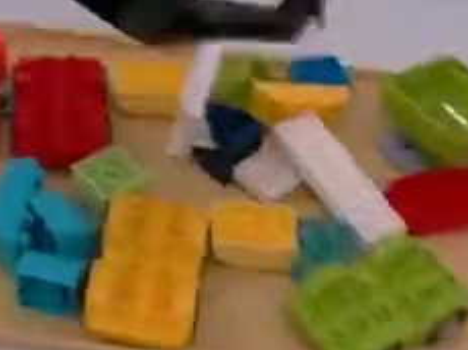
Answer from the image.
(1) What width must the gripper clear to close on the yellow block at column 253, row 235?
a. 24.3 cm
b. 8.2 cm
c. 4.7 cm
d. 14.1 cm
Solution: c. 4.7 cm
